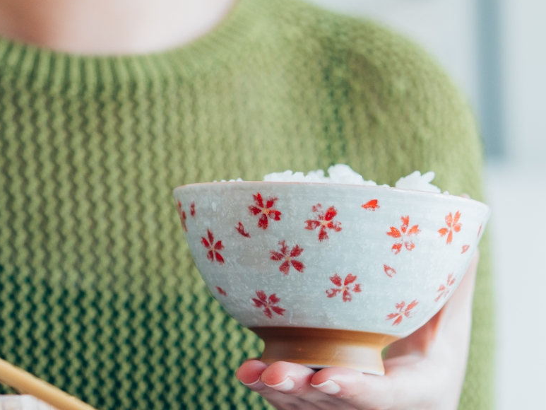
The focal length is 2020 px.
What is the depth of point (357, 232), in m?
0.733
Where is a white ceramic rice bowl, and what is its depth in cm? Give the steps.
Location: (328, 252)
Edges: (187, 241), (472, 257)
Span in the image = sqrt((472 - 187)^2 + (257 - 241)^2) = 285 px
Actual span: about 10.5 cm
Distance from the camera = focal length * actual span / span in the image = 2020 * 10.5 / 285 = 74.4 cm
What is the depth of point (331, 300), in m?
0.745
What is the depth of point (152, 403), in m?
1.103
